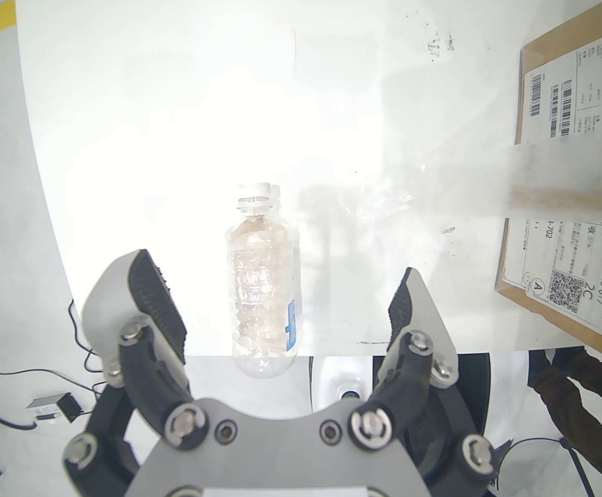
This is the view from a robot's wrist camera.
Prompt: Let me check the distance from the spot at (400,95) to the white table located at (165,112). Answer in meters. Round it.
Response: 0.22 m

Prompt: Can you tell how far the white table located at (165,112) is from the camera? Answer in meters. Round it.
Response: 0.23 m

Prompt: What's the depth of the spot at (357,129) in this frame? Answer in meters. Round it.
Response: 0.24 m

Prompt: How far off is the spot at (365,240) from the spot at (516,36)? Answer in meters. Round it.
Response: 0.23 m

